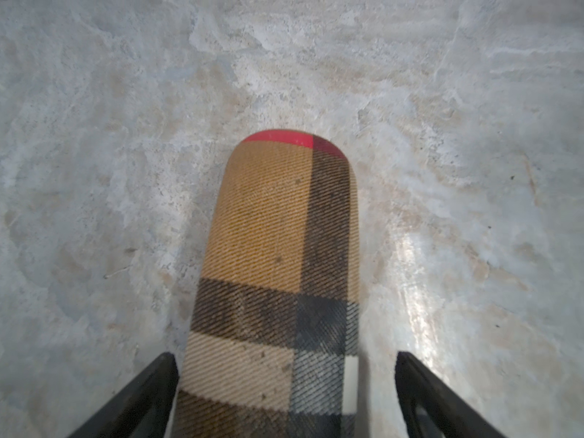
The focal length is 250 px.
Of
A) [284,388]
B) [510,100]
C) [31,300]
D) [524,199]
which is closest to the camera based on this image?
[284,388]

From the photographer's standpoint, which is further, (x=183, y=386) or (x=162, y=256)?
(x=162, y=256)

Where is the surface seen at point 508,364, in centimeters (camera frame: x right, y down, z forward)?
(9.8, 6.2, 11.3)

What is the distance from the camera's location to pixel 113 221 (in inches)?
4.98

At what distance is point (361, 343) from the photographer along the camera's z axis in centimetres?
11.2

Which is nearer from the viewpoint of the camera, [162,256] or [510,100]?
[162,256]

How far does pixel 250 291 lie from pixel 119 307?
0.254 feet

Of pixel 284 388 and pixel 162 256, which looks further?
pixel 162 256

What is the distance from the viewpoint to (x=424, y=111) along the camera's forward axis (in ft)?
0.51

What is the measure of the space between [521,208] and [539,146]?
1.70 inches

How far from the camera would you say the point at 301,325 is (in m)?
0.08

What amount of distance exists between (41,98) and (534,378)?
299 millimetres

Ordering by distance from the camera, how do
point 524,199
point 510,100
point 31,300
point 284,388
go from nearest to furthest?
point 284,388 → point 31,300 → point 524,199 → point 510,100

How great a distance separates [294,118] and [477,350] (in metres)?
0.15

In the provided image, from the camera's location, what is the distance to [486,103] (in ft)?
0.52

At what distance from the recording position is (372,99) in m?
0.16

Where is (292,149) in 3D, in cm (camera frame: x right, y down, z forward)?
(0.0, -2.6, 10.0)

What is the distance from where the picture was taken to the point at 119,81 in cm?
15.5

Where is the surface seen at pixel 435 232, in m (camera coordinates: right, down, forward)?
(0.075, 0.007, 0.131)

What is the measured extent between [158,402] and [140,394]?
0.049 ft

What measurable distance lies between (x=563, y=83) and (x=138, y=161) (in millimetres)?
272

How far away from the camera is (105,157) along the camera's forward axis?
0.452 ft

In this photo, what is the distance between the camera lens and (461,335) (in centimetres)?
11.6
